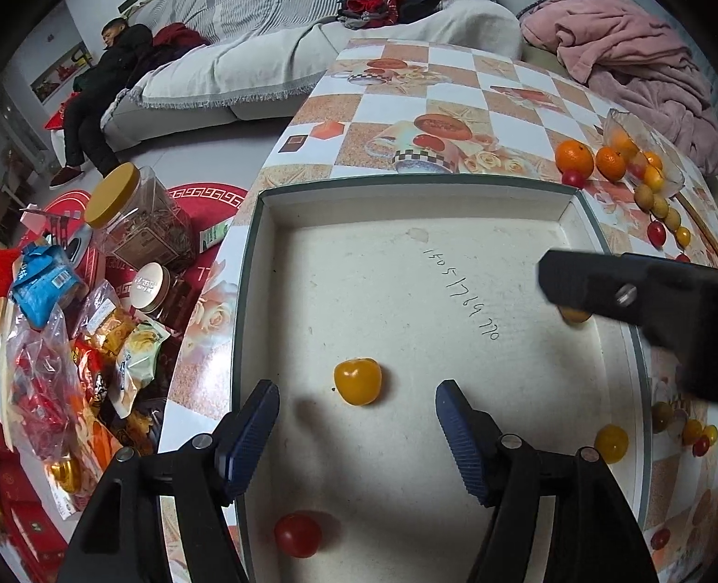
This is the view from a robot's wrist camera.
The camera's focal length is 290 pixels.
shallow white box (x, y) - (254, 290)
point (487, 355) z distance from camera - 5.3 inches
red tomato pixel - (297, 534)
